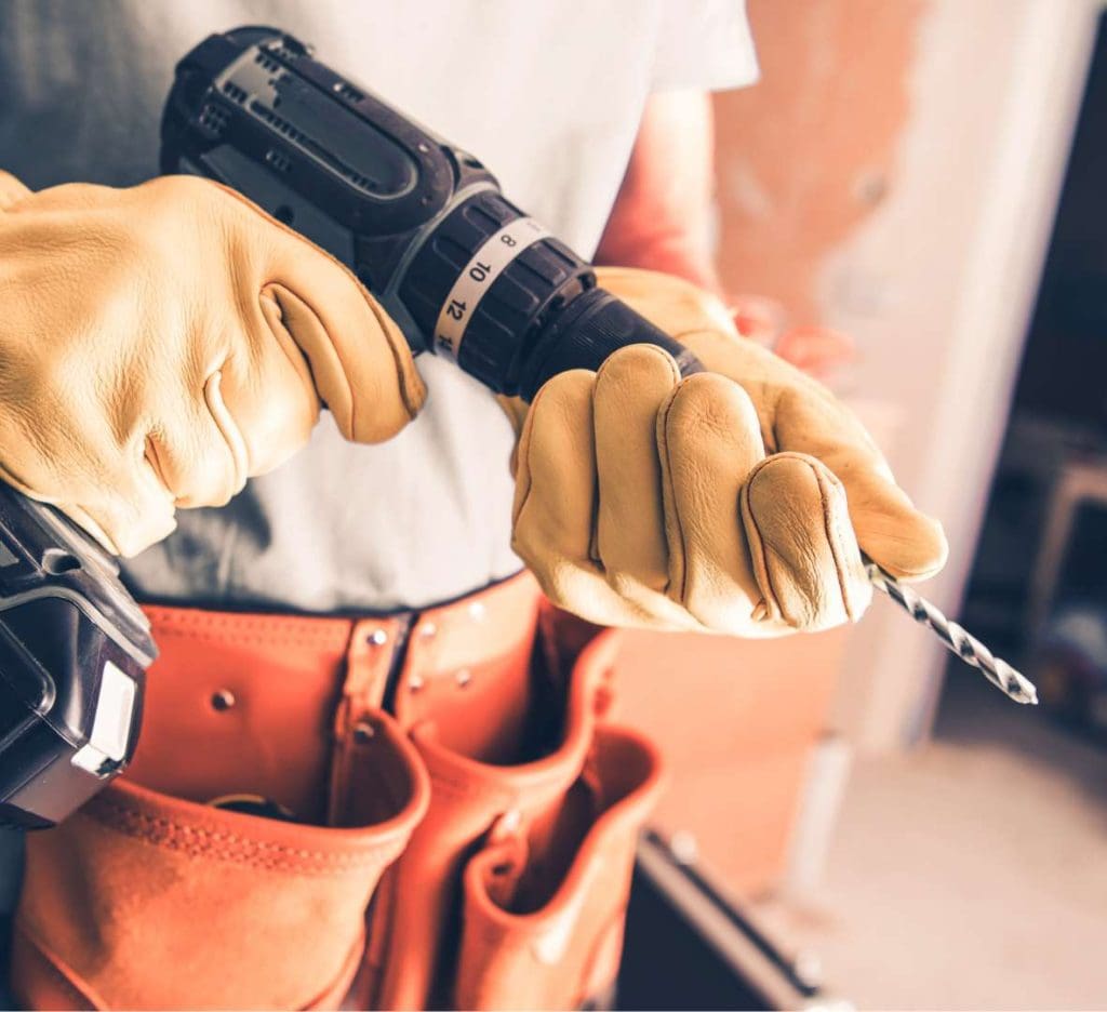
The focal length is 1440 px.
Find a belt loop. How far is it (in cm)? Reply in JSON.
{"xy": [360, 706], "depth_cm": 54.9}
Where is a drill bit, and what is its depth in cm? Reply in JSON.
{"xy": [956, 638], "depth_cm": 40.2}
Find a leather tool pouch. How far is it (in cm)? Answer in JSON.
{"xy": [209, 862], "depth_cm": 50.2}
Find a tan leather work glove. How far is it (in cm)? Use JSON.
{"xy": [707, 484], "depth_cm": 41.0}
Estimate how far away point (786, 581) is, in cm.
40.6
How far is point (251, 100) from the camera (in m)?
0.478
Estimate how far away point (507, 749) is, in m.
0.619
